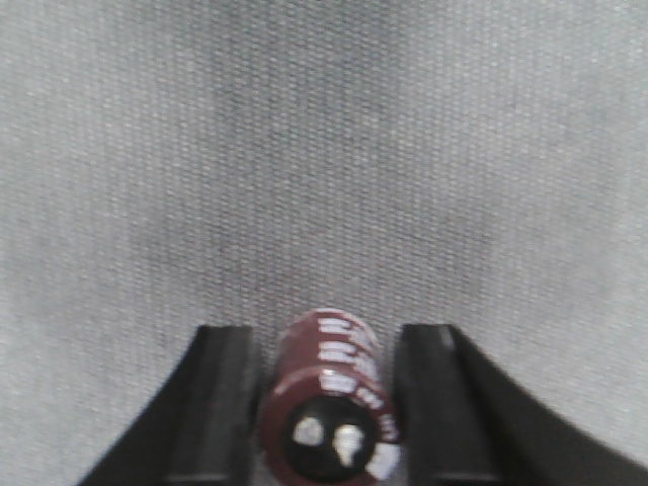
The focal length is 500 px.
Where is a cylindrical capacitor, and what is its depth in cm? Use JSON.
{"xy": [329, 432], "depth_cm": 9.1}
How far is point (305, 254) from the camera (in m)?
0.13
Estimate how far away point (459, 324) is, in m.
0.13
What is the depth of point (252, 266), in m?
0.13
